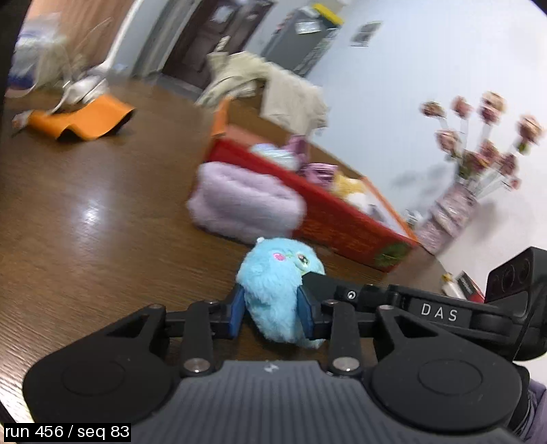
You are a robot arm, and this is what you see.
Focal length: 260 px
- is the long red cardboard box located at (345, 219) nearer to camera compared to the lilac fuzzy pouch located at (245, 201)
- no
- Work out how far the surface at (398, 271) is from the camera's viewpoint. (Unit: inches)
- 16.6 inches
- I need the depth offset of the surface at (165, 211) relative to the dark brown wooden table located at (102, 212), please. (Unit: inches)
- 1.7 inches
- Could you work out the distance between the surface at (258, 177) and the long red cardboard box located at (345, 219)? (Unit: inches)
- 4.8 inches
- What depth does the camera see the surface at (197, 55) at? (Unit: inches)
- 138.8 inches
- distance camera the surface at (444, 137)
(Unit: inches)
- 23.1 inches
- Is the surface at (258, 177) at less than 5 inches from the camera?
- no
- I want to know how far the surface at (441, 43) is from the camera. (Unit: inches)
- 35.5 inches
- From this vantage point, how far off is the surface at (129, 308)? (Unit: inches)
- 5.1 inches
